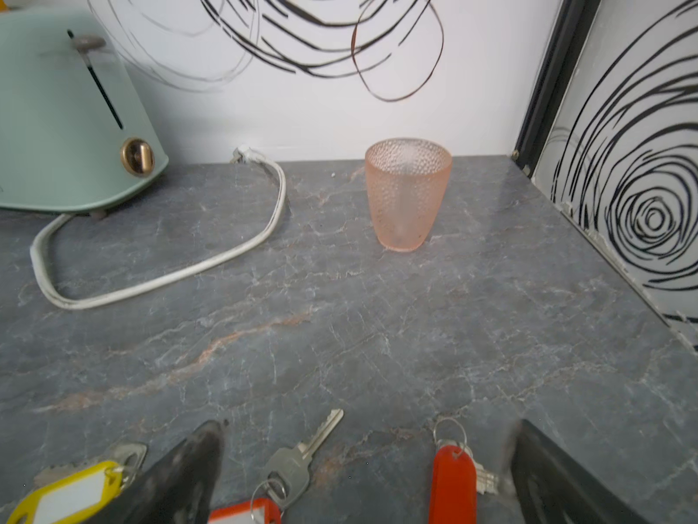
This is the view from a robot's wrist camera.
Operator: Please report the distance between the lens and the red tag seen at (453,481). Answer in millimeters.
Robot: 148 millimeters
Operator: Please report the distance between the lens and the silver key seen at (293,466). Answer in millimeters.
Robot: 161 millimeters
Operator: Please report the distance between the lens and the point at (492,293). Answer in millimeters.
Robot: 242 millimeters
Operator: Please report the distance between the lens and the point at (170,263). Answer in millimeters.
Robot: 285 millimeters
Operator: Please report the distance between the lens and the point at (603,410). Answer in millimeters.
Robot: 172 millimeters
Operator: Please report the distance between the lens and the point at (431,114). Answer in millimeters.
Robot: 422 millimeters
